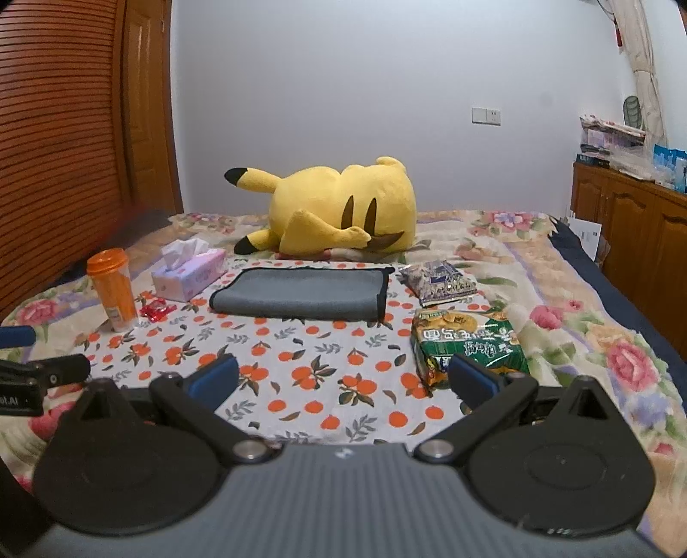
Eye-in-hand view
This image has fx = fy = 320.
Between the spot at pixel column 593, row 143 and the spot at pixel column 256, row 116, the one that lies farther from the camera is the spot at pixel column 256, row 116.
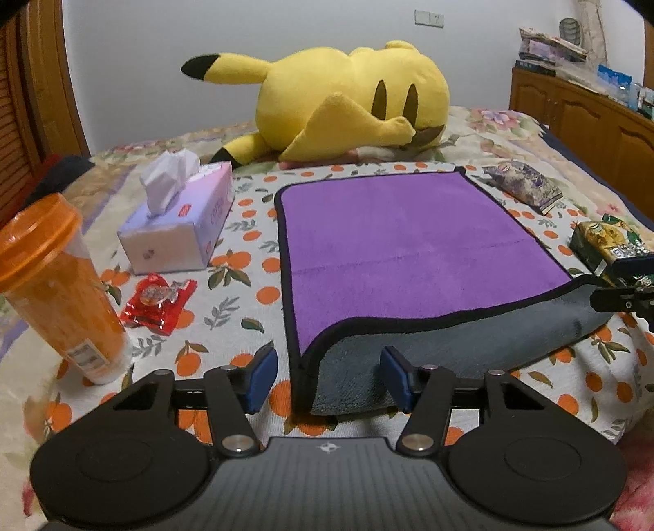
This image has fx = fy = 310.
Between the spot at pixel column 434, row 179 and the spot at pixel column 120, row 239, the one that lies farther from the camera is the spot at pixel column 434, row 179.
